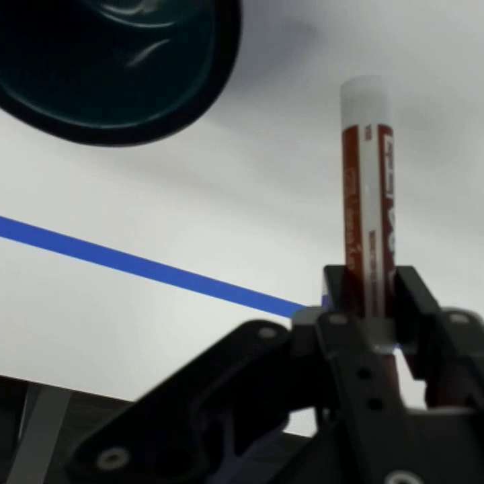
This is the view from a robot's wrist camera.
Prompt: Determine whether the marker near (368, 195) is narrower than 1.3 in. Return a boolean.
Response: True

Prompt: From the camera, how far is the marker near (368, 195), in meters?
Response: 0.16 m.

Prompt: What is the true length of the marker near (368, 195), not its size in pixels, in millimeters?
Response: 83 mm.

